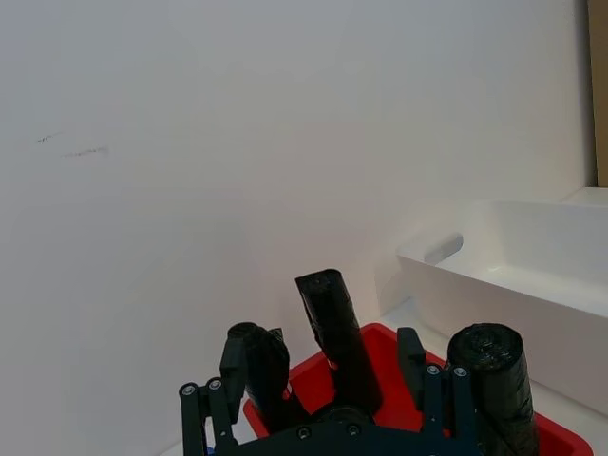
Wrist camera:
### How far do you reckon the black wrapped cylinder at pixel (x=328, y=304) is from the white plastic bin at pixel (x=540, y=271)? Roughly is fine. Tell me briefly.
I get 0.36 meters.

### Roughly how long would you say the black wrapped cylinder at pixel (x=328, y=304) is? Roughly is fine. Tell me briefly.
Looks like 0.15 meters.

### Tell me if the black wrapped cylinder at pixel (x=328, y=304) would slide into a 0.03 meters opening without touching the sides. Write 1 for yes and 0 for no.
0

